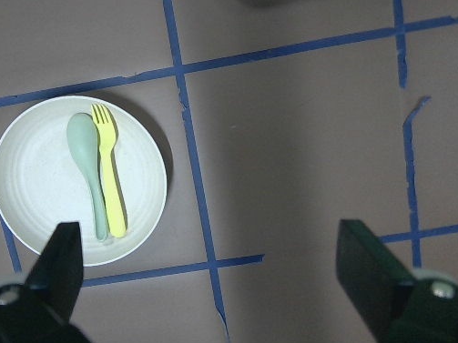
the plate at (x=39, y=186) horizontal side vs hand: left
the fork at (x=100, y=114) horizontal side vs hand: left
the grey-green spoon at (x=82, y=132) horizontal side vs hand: left
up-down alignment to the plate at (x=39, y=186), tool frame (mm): 100 down
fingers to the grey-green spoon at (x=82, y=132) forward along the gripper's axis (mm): 307
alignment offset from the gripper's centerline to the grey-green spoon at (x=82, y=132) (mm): 123 left, 29 down
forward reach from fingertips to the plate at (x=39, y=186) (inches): 12.9
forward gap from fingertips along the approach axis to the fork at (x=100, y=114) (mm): 313
